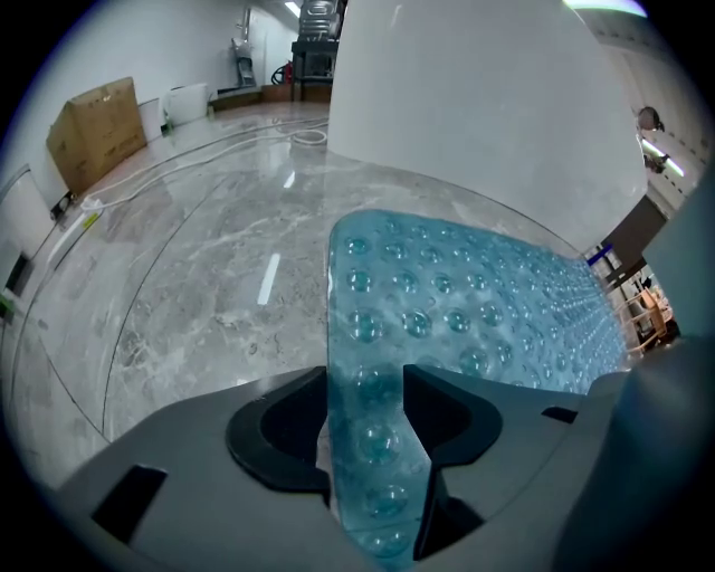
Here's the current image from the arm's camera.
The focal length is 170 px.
If I'm looking through this camera, how far away is the spot at pixel (260, 186)?
Answer: 0.211 m.
please estimate depth for the spot at pixel (449, 161)
Answer: 0.306 m.
How far into the scene is the spot at pixel (284, 277), counting from the camera?
Answer: 0.140 m.
Which of the spot at pixel (291, 188) and the spot at pixel (475, 151) is at the greater distance from the camera?
Answer: The spot at pixel (475, 151).
Give me the direct distance from the spot at pixel (475, 151) to the spot at pixel (401, 163).
Answer: 0.174 m.
Is it the spot at pixel (377, 203) or the spot at pixel (401, 163) that's closer to the camera?
Answer: The spot at pixel (377, 203).
How far from the spot at pixel (449, 161) is the spot at pixel (284, 277)?
Answer: 0.413 m.
